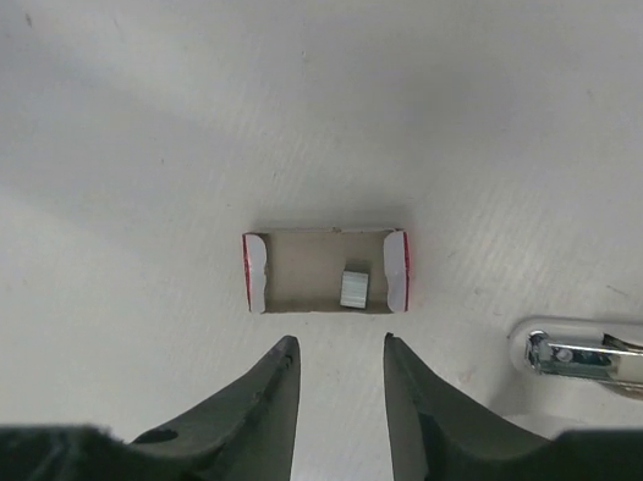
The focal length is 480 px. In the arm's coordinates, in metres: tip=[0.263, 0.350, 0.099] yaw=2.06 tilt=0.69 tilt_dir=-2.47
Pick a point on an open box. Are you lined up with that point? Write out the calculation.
Open box: at (274, 272)
Going straight down, the gripper lands at: (367, 296)
Gap right in the image ≈ -0.045 m
Gap up in the image ≈ 0.009 m
Image right, in the arm's axes = (cos(yaw), sin(yaw)) = (cos(2.06), sin(2.06)) = (-0.470, 0.883)
Image up, in the arm's axes = (-sin(yaw), cos(yaw)) = (-0.883, -0.470)
Move = gap right × image right + gap up × image up = -0.045 × (-0.470, 0.883) + 0.009 × (-0.883, -0.470) = (0.013, -0.044) m
New position = tip + move = (0.263, 0.350) + (0.013, -0.044) = (0.276, 0.306) m
Length of the move = √(0.013² + (-0.044)²) = 0.046 m
Lined up (within 0.02 m)? 0.046 ≥ 0.02, so no
